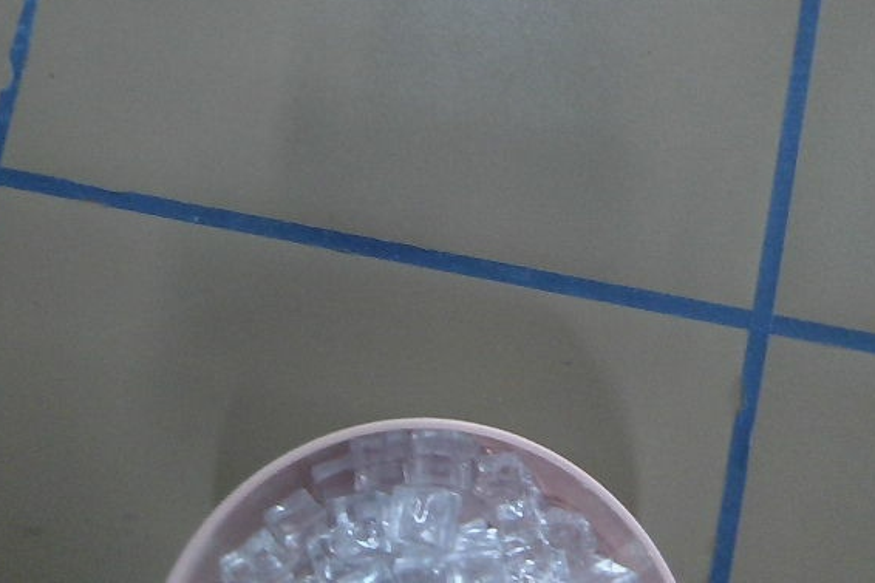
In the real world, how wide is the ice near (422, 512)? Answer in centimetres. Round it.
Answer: 3 cm
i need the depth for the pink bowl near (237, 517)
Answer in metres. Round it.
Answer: 0.28 m
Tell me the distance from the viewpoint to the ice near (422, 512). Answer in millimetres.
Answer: 290 mm
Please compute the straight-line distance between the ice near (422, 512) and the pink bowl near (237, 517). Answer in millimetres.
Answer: 74 mm
